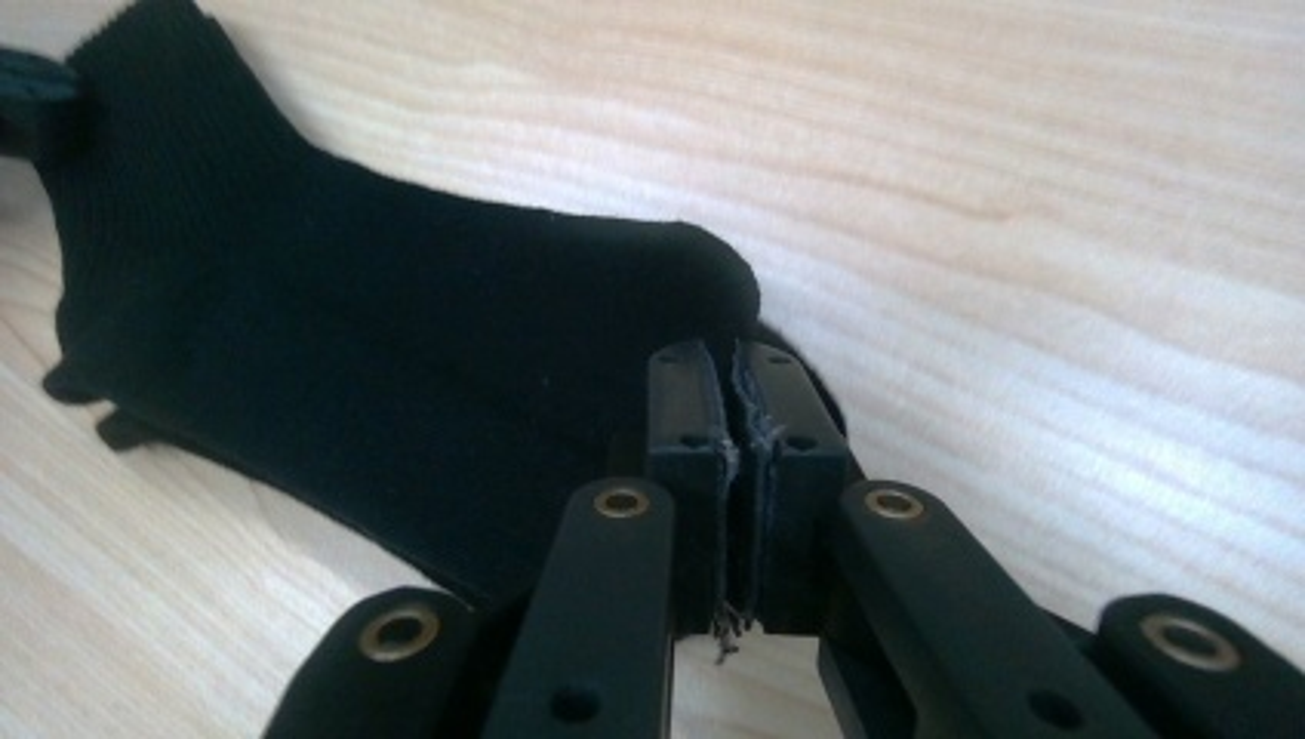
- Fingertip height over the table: 3.6 centimetres
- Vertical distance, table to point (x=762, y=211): 0.0 centimetres
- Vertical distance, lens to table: 14.2 centimetres
